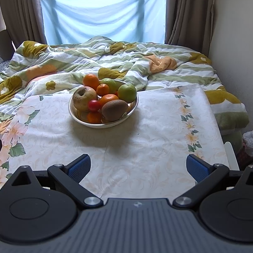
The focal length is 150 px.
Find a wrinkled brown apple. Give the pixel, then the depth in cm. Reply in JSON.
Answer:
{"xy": [84, 98], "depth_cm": 38.2}

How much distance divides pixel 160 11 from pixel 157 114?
1.347 m

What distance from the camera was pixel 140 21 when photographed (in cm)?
128.2

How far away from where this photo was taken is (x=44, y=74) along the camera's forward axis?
2.947 ft

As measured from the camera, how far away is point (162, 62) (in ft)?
3.022

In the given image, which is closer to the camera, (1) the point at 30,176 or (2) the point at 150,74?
(1) the point at 30,176

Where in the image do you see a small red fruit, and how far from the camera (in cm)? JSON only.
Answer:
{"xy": [94, 105], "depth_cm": 37.3}

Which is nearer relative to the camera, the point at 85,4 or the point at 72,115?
the point at 72,115

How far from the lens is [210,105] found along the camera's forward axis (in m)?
0.414

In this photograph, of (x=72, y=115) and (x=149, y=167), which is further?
(x=72, y=115)

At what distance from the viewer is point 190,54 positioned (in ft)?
3.352

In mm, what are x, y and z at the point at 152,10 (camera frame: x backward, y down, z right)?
(-1181, -1121, 234)

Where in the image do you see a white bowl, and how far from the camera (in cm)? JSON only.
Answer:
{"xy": [102, 124], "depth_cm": 35.7}

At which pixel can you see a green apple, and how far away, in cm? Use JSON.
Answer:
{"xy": [127, 92], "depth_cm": 39.3}

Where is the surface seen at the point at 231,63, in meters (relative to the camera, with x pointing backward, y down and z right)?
(-0.856, -0.448, 0.742)

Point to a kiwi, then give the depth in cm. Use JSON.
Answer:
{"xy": [115, 109], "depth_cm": 34.8}

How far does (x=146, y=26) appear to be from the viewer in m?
1.319

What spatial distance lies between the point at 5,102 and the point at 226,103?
123.8 cm

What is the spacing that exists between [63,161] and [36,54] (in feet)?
3.313

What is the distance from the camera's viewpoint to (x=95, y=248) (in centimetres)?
3.5

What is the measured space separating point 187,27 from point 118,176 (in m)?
1.427

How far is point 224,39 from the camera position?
34.50 inches

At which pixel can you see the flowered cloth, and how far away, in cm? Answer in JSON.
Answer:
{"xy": [156, 120], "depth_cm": 40.6}
